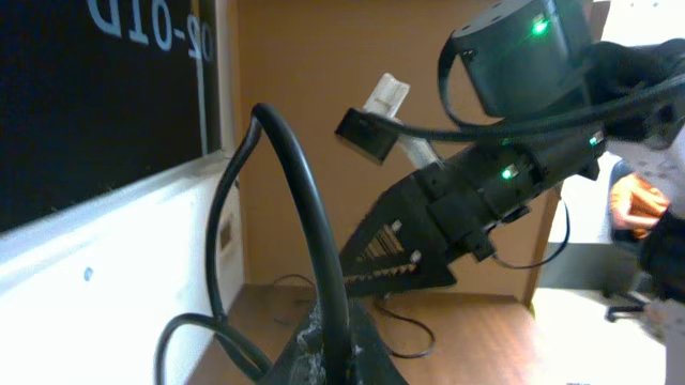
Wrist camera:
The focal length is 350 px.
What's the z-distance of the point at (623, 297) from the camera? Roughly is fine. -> 2.70 meters
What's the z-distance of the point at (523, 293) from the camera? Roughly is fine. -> 1.01 meters
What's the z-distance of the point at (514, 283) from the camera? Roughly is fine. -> 1.01 meters
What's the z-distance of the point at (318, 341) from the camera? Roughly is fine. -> 0.07 meters
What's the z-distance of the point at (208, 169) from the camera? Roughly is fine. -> 0.78 meters
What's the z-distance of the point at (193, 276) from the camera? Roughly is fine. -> 0.68 meters
